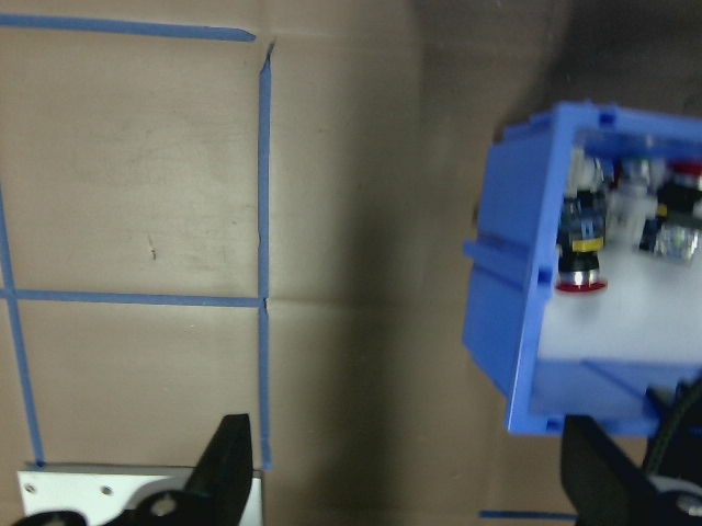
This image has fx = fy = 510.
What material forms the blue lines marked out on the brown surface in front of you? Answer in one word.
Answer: Tape
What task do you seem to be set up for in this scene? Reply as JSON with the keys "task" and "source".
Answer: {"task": "picking small parts from a bin", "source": "blue bin"}
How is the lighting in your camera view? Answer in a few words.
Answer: Rather dim, with soft shadows
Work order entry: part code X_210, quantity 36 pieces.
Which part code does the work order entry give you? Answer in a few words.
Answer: X_210
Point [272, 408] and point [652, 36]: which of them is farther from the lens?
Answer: point [272, 408]
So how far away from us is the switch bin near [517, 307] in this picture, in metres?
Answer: 0.330 m
